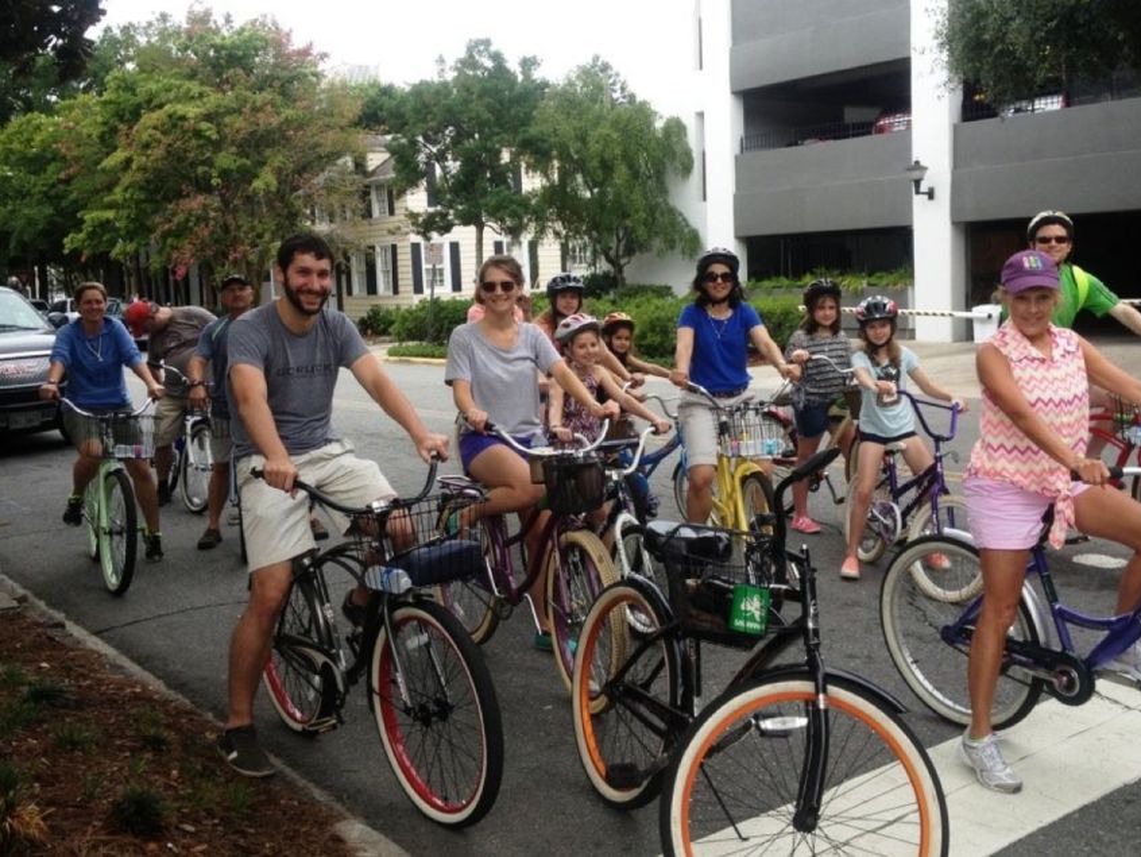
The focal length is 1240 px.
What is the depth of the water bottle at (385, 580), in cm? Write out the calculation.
Edge pixels: (363, 578), (412, 582)
True span ≈ 16.8 cm
Apparent span = √((412 − 363)² + (582 − 578)²) = 49 px
Distance from the camera = focal length × true span ÷ apparent span = 1240 × 16.8 ÷ 49 = 425.1 cm
